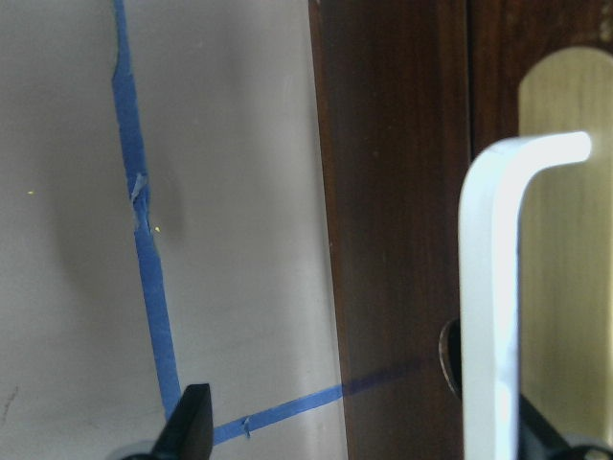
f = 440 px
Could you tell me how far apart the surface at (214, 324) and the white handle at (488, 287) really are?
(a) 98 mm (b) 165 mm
(b) 165 mm
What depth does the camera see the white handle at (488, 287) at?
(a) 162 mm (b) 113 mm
(b) 113 mm
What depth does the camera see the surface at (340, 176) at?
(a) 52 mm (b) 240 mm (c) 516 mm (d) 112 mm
(b) 240 mm
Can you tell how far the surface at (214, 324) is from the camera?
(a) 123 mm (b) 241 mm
(b) 241 mm
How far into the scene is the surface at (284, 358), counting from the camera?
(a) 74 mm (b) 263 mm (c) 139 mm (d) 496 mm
(b) 263 mm
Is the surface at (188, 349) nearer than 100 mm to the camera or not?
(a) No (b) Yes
(a) No
